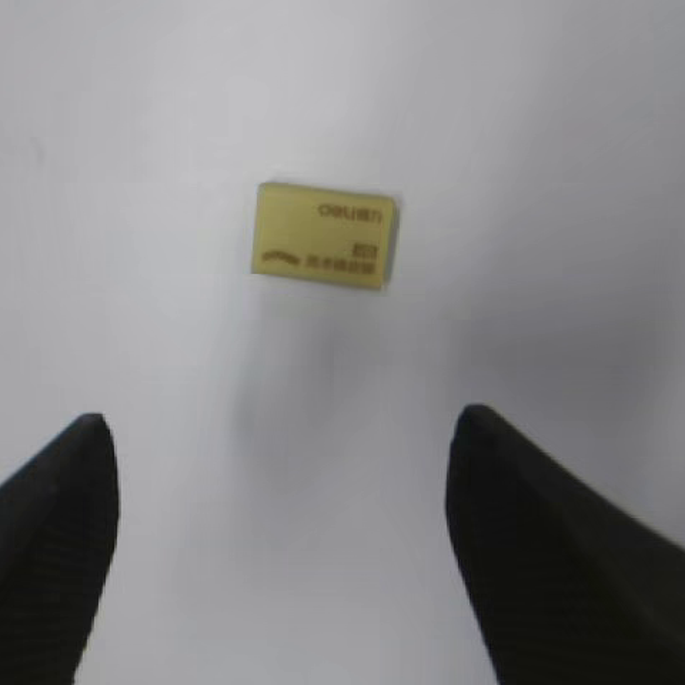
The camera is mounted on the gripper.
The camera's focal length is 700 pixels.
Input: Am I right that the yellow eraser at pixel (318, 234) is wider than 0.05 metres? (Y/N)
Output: N
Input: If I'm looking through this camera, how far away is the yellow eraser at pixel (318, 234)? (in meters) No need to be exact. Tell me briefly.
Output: Looking through the camera, the yellow eraser at pixel (318, 234) is about 0.16 metres away.
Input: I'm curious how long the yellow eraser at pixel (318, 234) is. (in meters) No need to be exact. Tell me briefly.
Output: From one end to the other, the yellow eraser at pixel (318, 234) is roughly 0.03 metres.
